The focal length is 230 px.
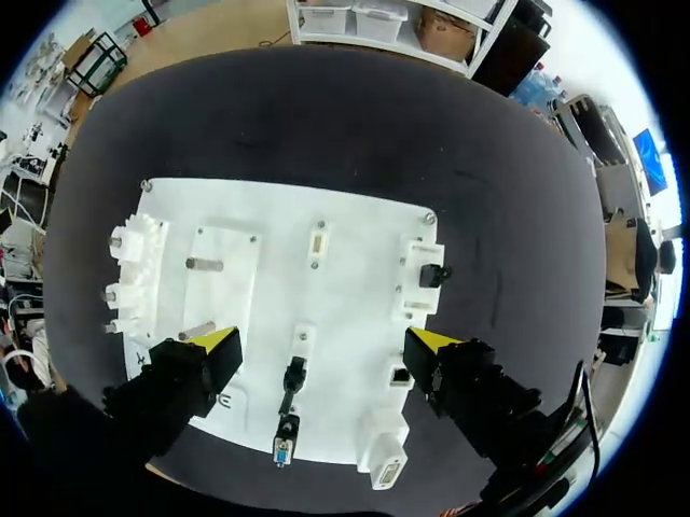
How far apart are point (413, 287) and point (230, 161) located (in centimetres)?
19.1

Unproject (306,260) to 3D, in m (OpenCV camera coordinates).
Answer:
(-0.019, 0.007, 0.170)

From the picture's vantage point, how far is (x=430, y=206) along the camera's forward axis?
185mm

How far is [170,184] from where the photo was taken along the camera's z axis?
179 mm

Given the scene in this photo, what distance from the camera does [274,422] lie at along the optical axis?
0.156 meters

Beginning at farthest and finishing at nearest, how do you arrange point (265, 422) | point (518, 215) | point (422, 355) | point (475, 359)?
point (518, 215) > point (265, 422) > point (422, 355) > point (475, 359)

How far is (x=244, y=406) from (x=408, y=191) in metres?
0.239

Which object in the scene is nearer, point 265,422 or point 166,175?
point 265,422

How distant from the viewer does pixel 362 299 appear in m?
0.168

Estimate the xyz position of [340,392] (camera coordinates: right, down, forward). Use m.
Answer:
(0.007, 0.115, 0.160)

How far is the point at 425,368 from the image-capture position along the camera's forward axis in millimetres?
79

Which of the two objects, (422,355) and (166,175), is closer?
(422,355)

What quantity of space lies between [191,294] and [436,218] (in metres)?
0.209

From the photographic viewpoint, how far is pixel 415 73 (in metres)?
0.202

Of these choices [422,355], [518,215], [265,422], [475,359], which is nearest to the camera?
[475,359]

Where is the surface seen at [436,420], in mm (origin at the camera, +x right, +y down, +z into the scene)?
(104, 170, 163)

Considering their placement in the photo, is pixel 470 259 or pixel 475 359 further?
pixel 470 259

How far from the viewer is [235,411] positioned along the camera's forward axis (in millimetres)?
154

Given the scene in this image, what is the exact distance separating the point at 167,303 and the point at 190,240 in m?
0.063

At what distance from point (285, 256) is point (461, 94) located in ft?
0.934

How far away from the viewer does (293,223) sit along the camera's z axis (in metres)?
0.174

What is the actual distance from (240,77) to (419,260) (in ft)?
0.925

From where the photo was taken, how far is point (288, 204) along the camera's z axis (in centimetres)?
17.5
